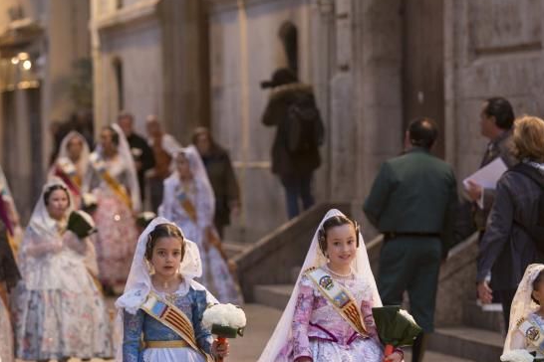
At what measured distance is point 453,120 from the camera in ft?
63.8

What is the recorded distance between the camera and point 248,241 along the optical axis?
27520 mm

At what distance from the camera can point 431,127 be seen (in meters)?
15.4

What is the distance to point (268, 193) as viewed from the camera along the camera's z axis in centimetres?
2683

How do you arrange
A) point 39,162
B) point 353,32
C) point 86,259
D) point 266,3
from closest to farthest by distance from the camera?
point 86,259, point 353,32, point 266,3, point 39,162

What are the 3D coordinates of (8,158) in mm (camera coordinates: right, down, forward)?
(-5753, -489, 46285)

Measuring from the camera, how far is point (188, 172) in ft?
70.3

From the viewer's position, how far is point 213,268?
21.5 metres

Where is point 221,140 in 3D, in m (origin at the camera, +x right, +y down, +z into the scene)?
(-0.70, -0.56, 29.34)

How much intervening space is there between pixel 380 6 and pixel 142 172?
5533 mm

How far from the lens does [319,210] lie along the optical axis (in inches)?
894

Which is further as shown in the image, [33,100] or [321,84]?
[33,100]

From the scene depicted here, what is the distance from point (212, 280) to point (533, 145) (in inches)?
335

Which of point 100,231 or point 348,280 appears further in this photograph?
point 100,231

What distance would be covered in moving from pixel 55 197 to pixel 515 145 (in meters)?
4.49

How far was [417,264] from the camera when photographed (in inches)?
596

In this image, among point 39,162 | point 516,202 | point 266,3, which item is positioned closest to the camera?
point 516,202

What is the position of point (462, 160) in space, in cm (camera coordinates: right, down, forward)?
(174, -19, 1934)

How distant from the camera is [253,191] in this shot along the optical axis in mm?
27460

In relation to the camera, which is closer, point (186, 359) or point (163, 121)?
point (186, 359)

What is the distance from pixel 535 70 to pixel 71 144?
7123 millimetres

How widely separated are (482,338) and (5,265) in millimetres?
3768

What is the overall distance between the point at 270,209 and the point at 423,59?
5667 mm
